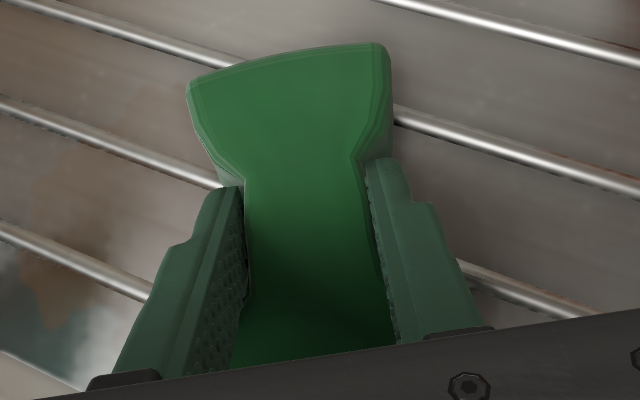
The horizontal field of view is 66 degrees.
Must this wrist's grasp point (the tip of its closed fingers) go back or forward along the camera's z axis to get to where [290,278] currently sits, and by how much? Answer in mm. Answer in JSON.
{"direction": "back", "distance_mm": 19}

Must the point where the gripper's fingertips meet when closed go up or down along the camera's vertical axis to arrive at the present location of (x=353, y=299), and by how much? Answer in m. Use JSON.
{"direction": "down", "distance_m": 0.026}

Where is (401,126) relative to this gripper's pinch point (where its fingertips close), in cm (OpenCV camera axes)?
(3.3, -2.6, 2.1)

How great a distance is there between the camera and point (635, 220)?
0.513 feet

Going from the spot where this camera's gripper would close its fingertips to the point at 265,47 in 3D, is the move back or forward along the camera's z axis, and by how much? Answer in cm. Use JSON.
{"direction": "forward", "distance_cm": 3.6}

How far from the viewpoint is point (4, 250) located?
0.597 ft

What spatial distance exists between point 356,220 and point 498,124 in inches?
2.75

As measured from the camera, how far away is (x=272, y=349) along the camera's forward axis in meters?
0.129

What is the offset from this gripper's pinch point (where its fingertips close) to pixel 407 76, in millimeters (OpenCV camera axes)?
(36, -45, 25)

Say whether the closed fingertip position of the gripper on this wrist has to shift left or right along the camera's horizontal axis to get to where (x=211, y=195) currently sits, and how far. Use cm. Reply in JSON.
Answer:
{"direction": "left", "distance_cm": 2.8}

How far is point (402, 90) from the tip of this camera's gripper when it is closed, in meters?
0.058

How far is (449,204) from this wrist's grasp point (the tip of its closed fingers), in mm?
49

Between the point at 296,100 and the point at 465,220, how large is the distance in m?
0.068

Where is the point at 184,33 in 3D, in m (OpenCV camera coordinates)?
(-0.054, -0.066, 0.195)

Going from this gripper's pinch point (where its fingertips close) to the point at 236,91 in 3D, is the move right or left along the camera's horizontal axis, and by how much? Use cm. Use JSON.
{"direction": "left", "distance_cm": 2.1}

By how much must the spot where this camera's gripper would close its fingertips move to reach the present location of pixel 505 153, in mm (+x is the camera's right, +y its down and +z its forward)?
(66, -16, 12)

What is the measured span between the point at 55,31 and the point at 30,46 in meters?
0.012

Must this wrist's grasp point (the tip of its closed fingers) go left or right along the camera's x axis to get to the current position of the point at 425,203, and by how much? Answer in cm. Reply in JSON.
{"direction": "right", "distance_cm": 2.9}

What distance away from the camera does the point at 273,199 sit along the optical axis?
0.139m

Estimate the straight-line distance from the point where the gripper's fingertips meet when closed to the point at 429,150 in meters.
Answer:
0.049
